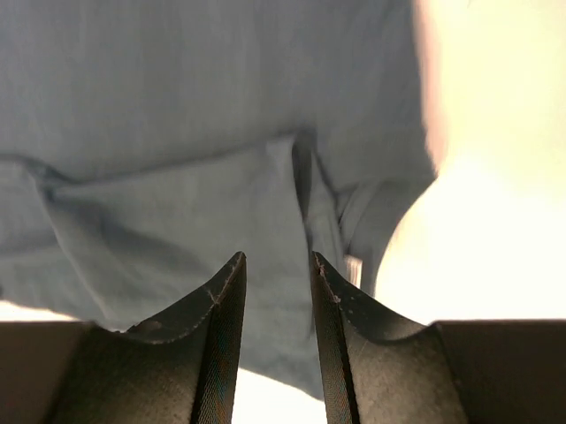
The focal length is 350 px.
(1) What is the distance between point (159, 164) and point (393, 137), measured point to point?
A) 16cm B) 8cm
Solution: A
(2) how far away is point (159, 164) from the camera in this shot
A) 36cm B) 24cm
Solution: B
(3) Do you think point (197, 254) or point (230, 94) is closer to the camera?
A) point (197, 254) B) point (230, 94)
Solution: B
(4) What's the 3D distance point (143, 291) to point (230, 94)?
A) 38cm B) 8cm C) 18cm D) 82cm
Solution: C
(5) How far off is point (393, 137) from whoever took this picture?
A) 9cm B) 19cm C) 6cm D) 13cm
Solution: B
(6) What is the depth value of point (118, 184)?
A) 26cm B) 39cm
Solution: A
